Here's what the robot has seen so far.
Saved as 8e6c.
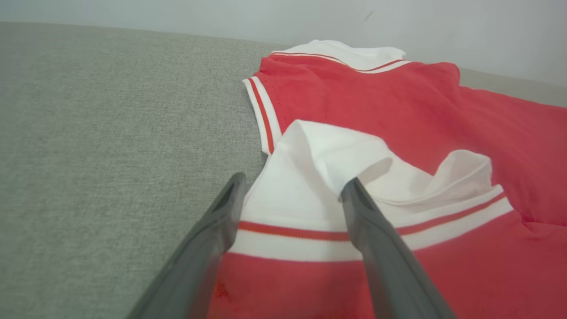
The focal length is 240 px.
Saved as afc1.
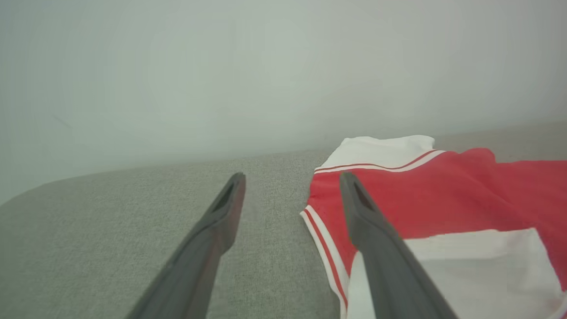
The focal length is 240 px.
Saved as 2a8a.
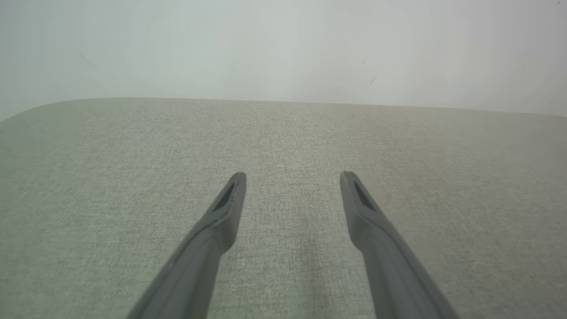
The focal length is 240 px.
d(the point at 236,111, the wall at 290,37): 25 centimeters
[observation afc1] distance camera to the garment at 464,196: 23 centimeters
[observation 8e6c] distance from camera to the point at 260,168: 14 centimeters
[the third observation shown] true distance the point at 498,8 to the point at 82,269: 77 centimeters
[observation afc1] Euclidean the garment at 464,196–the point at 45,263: 40 centimeters
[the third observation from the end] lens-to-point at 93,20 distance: 38 centimeters
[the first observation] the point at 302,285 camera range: 10 centimeters
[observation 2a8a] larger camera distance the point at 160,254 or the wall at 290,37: The wall at 290,37
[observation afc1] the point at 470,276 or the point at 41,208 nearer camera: The point at 470,276
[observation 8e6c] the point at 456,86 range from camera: 24 centimeters
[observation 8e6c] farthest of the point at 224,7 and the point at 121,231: The point at 224,7
